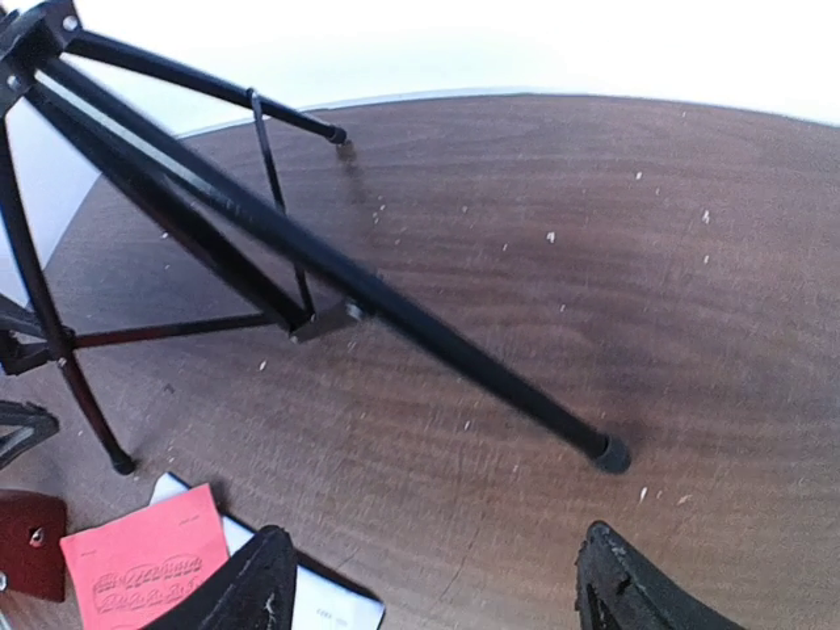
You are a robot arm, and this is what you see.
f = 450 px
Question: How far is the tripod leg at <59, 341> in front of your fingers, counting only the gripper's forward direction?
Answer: I'd say 11.9 cm.

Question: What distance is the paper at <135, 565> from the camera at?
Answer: Maybe 26.2 cm.

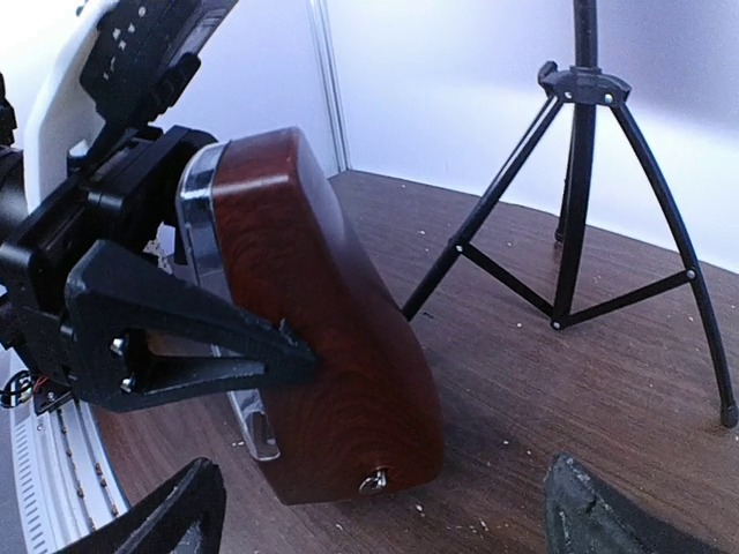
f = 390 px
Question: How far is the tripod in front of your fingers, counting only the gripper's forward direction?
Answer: I'd say 21.1 cm.

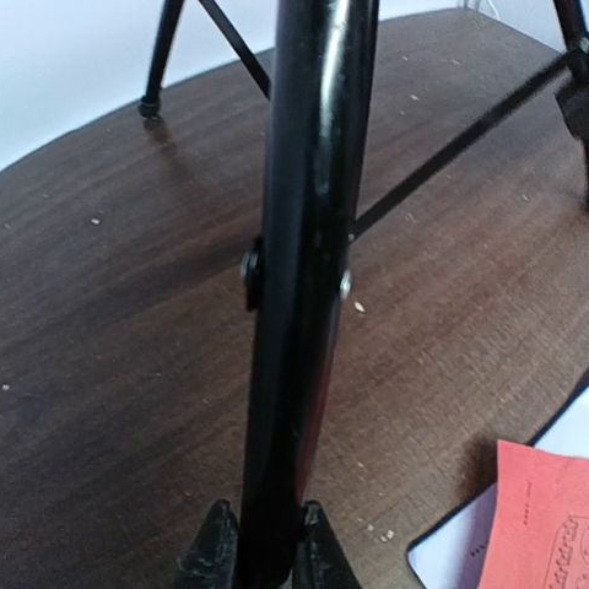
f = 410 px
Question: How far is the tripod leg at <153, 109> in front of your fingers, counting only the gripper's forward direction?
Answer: I'd say 29.3 cm.

